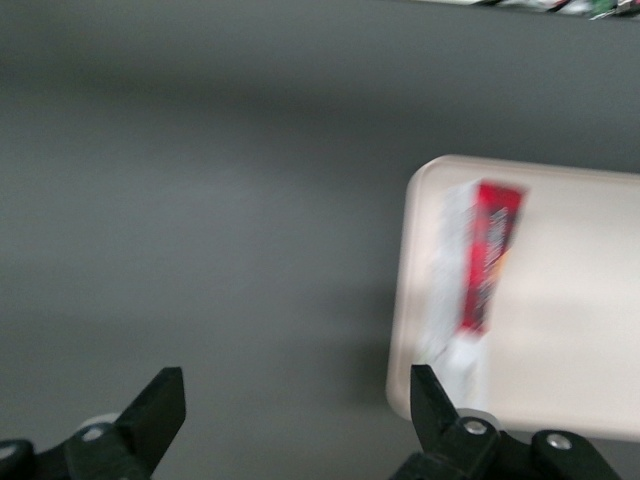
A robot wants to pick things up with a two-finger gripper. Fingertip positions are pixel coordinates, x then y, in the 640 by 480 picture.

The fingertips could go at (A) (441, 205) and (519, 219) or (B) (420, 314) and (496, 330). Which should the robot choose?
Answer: A

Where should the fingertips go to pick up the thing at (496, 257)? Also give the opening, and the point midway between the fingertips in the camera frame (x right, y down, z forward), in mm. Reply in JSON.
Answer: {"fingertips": [[440, 214], [518, 226]], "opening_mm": 80, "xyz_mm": [158, -25, 390]}

